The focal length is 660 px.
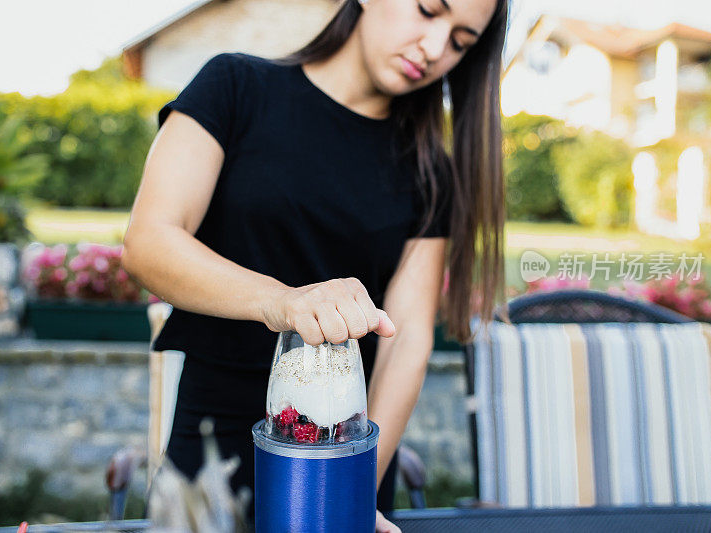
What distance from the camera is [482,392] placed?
1.73m

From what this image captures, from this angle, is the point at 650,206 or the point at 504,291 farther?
the point at 650,206

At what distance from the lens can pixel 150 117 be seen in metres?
10.3

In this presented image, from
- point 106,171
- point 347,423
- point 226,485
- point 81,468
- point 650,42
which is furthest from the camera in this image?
point 650,42

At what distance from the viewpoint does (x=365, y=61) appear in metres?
1.25

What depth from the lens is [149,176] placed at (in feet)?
3.34

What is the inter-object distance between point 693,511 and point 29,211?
12.6 ft

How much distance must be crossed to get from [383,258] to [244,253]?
277mm

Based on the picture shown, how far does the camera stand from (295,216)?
46.9 inches

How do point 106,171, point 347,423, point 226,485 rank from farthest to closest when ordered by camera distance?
1. point 106,171
2. point 347,423
3. point 226,485

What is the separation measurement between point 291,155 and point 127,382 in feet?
7.83

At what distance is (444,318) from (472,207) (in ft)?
0.84

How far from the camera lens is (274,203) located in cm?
118

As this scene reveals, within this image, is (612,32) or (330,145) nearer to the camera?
(330,145)

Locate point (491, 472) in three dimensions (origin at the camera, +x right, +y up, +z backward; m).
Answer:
(0.35, -0.53, -1.71)

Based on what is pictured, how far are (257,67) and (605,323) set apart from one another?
1.26 m

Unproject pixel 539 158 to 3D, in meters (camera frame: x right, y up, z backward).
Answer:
(3.47, 2.04, -12.48)

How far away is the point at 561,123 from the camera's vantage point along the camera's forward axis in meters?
12.3

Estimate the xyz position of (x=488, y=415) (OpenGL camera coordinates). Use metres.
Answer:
(0.35, -0.39, -1.73)

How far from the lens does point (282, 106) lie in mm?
1232

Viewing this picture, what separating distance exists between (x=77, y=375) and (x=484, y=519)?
100 inches

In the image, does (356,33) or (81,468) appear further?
(81,468)

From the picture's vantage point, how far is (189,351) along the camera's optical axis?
1242 millimetres
